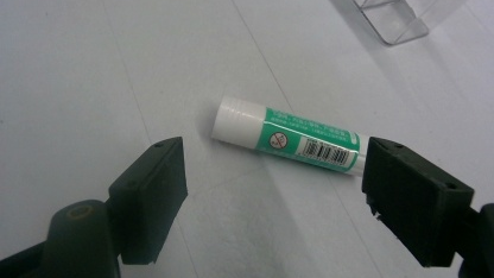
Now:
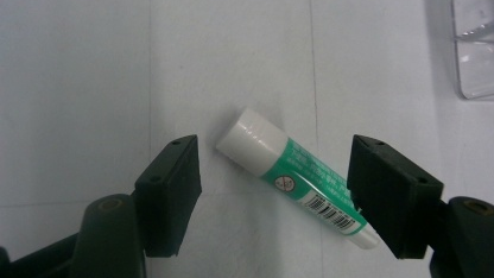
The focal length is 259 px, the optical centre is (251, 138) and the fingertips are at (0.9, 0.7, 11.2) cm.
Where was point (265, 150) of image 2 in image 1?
[251, 119]
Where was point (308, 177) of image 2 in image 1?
[294, 127]
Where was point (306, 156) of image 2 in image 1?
[286, 114]
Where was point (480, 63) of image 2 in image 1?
[388, 19]
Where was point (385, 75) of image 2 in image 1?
[322, 48]
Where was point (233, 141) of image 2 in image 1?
[224, 124]
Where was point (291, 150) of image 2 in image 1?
[271, 112]
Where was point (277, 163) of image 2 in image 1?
[264, 124]
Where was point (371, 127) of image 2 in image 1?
[332, 90]
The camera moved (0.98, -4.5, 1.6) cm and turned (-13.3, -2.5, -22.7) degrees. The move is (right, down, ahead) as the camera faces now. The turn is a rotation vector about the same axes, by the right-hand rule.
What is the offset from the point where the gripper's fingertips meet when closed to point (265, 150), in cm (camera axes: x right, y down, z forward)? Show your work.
In image 1: (251, 119)
Lens distortion: small
With the camera's turn undone = (251, 119) rotated by (13.3, 2.5, 22.7) degrees = (282, 62)
Shift in y = 62 - 150 = -88 px
Pixels from centre = 62 - 138 = -76 px
Depth = (focal length × move down - pixels from centre × move ahead) / shift = (259 × (-4.5) - (-76) × 1.6) / (-88) = (-1165.5 - (-121.6)) / (-88) = -1043.9 / (-88) = 11.9 cm
Right of the camera = (x - centre x) × depth / focal length = (265 - 251) × 11.9 / 259 = 0.6 cm
Down from the camera = (y - centre y) × depth / focal length = (150 - 138) × 11.9 / 259 = 0.6 cm
From the fingertips = (right, down, depth) - fingertips = (0.6, 0.6, 11.9) - (0.9, 0.7, 11.2) = (-0.3, -0.1, 0.7) cm
Would the fingertips close on that exact spot? maybe
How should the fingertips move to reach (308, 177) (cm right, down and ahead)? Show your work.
In image 1: (294, 127)
Lens distortion: small
With the camera's turn undone = (294, 127) rotated by (13.3, 2.5, 22.7) degrees = (320, 87)
Shift in y = 87 - 177 = -90 px
Pixels from centre = 87 - 138 = -51 px
Depth = (focal length × move down - pixels from centre × move ahead) / shift = (259 × (-4.5) - (-51) × 1.6) / (-90) = (-1165.5 - (-81.6)) / (-90) = -1083.9 / (-90) = 12.0 cm
Right of the camera = (x - centre x) × depth / focal length = (308 - 251) × 12.0 / 259 = 2.6 cm
Down from the camera = (y - centre y) × depth / focal length = (177 - 138) × 12.0 / 259 = 1.8 cm
From the fingertips = (right, down, depth) - fingertips = (2.6, 1.8, 12.0) - (0.9, 0.7, 11.2) = (1.7, 1.1, 0.8) cm
Would the fingertips close on that exact spot? maybe
